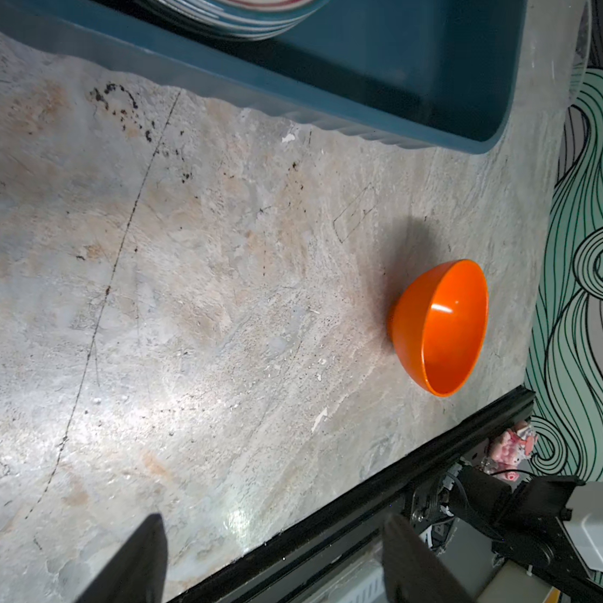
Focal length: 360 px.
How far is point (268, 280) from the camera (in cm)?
25.0
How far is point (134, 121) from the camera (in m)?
0.18
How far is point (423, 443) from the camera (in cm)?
43.1
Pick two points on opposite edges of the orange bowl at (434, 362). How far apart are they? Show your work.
Physical span ≈ 11.1 cm
Opposite edges: (412, 378), (471, 261)
Span in pixels = √((471 - 412)² + (378 - 261)²) = 131 px
